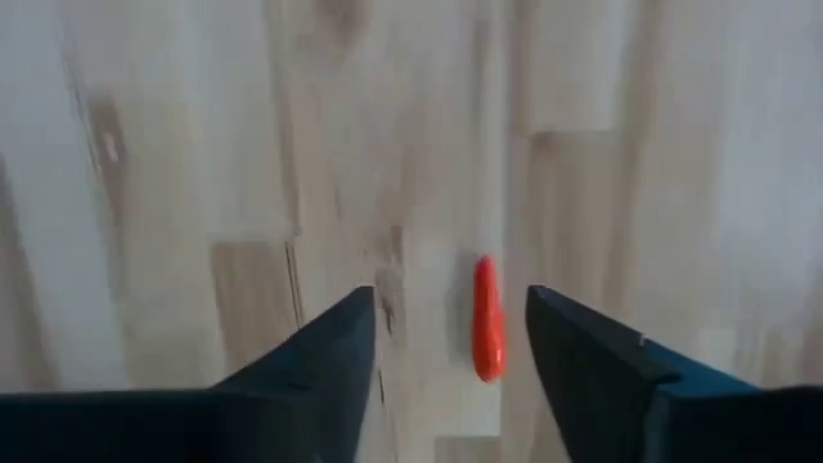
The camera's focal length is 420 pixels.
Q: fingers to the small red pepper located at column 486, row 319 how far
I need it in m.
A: roughly 0.082 meters
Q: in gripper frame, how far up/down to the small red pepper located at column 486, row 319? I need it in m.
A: down: 0.046 meters
